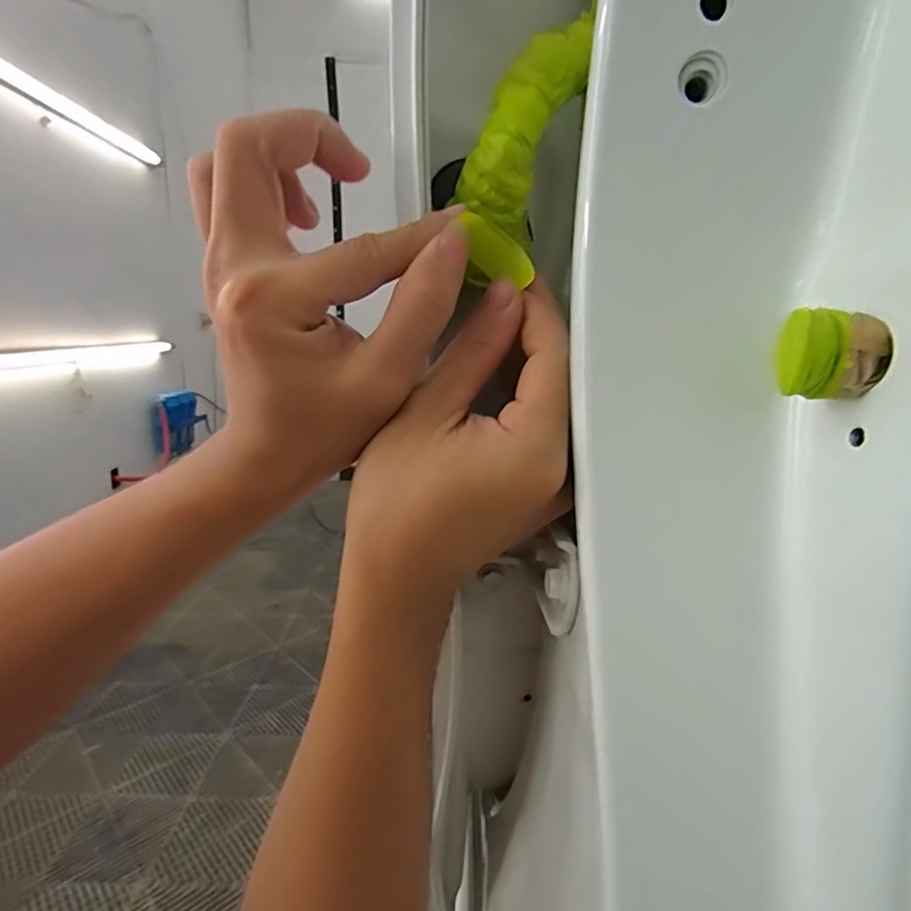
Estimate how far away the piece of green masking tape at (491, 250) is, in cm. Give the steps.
Opposite edges: (457, 218), (533, 281)
Physical size ≈ 3.7 cm
Size in the image = √((533 - 457)² + (281 - 218)²) = 99 px
Focal length ≈ 550 px
Distance = focal length · physical size / size in the image = 550 · 3.7 / 99 = 20.6 cm
